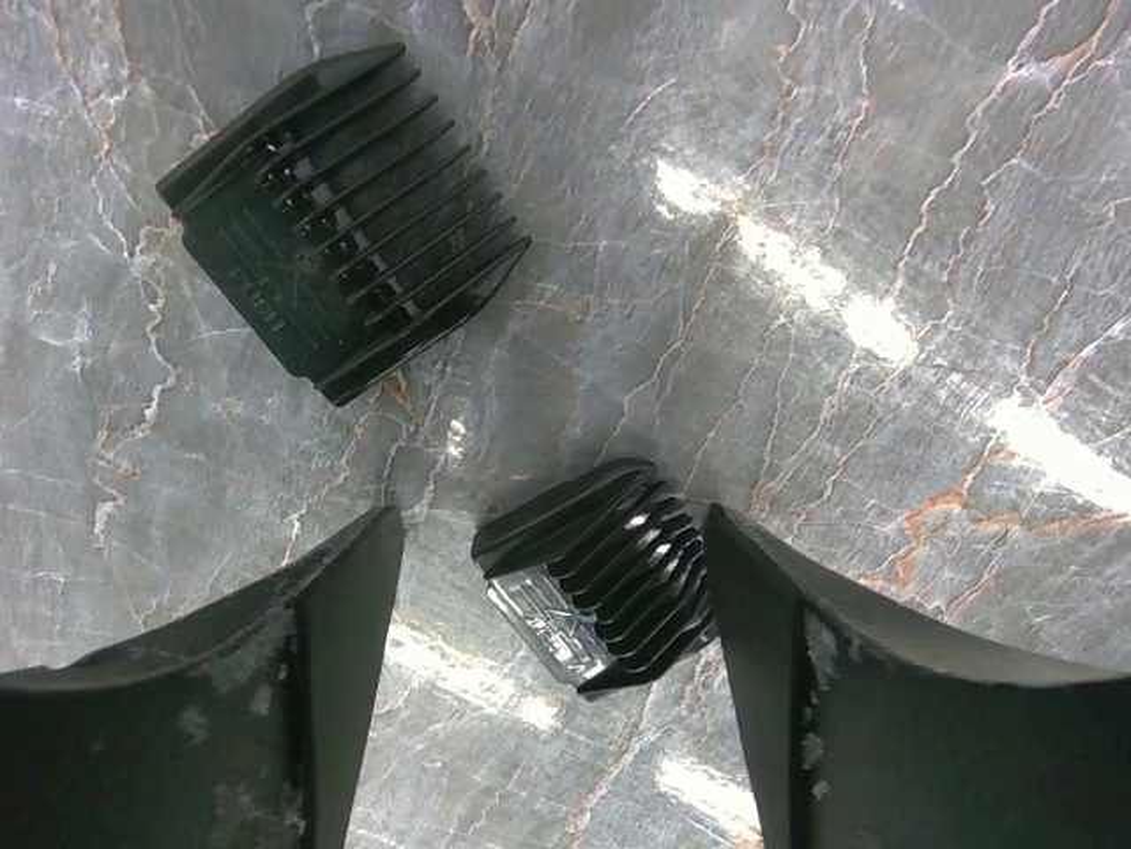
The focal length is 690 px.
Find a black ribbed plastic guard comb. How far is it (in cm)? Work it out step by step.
Position in the image: (347, 229)
Endpoints: (262, 97), (427, 346)
Span in pixels = sqrt((427 - 262)^2 + (346 - 97)^2) = 299 px
Real span: about 4.9 cm
Distance from the camera = focal length * real span / span in pixels = 690 * 4.9 / 299 = 11.3 cm
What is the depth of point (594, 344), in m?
0.137
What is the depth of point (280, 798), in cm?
8.3
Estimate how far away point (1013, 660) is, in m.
0.069
